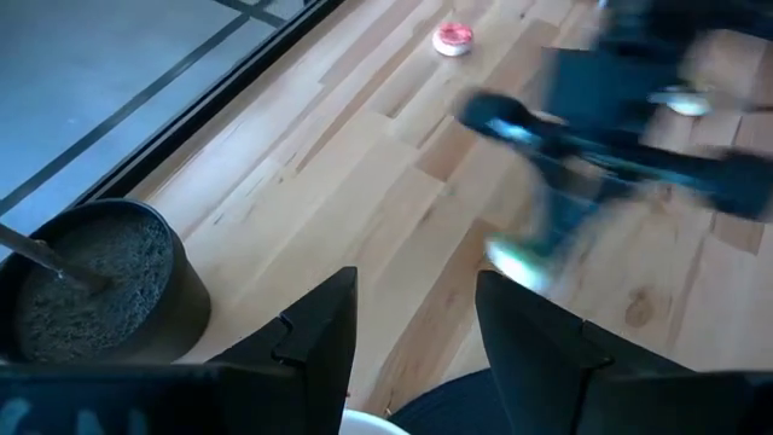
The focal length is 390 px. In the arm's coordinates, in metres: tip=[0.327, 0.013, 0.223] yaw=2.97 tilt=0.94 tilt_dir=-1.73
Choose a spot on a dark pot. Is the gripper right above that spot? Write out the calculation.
Dark pot: at (167, 334)
Spot straight below the gripper: (408, 410)
Offset right in the picture ~ -0.167 m
Offset up in the picture ~ 0.039 m
Picture right, in the arm's axes = (cos(yaw), sin(yaw)) = (cos(2.97), sin(2.97)) = (-0.985, 0.171)
Picture up, in the arm's axes = (-sin(yaw), cos(yaw)) = (-0.171, -0.985)
Move = offset right * picture right + offset up * picture up = -0.167 * (-0.985, 0.171) + 0.039 * (-0.171, -0.985) = (0.158, -0.067) m
New position = tip + move = (0.327, 0.013) + (0.158, -0.067) = (0.485, -0.054) m
Distance to move = sqrt(0.158**2 + (-0.067)**2) = 0.172 m
Lined up (within 0.02 m)? 0.172 >= 0.02, so no
